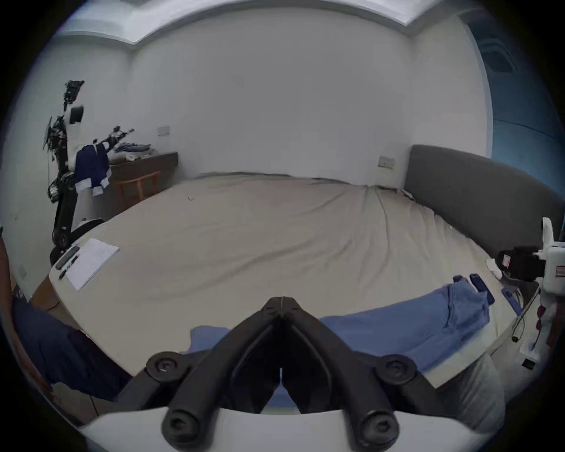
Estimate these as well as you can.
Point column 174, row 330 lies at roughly 8in from the camera.
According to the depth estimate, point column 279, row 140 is 51in from the camera.
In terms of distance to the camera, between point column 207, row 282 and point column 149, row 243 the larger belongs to point column 149, row 243.
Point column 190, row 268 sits 14in from the camera.
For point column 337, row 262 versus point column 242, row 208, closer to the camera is point column 337, row 262.
